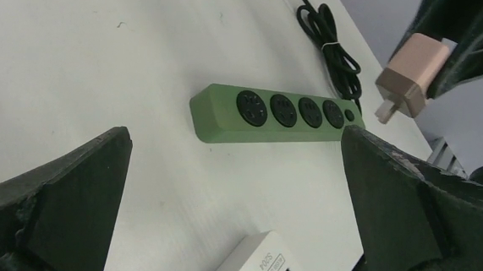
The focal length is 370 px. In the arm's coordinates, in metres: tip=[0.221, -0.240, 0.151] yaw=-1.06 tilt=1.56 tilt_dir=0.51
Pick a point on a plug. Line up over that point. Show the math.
Plug: pixel (412, 77)
Spot straight below the gripper: (103, 225)
Offset right in the image ≈ 0.116 m
Offset up in the image ≈ 0.069 m
Image right, in the arm's axes = (cos(yaw), sin(yaw)) = (cos(-1.06), sin(-1.06)) = (0.489, -0.872)
Image up, in the arm's axes = (-sin(yaw), cos(yaw)) = (0.872, 0.489)
Move = offset right × image right + offset up × image up = 0.116 × (0.489, -0.872) + 0.069 × (0.872, 0.489) = (0.117, -0.067) m
Goal = tip + move = (0.221, -0.240) + (0.117, -0.067) = (0.338, -0.307) m
Length of the move = √(0.117² + (-0.067)²) = 0.135 m
Lined up to begin with (within 0.02 m)? 0.135 ≥ 0.02, so no
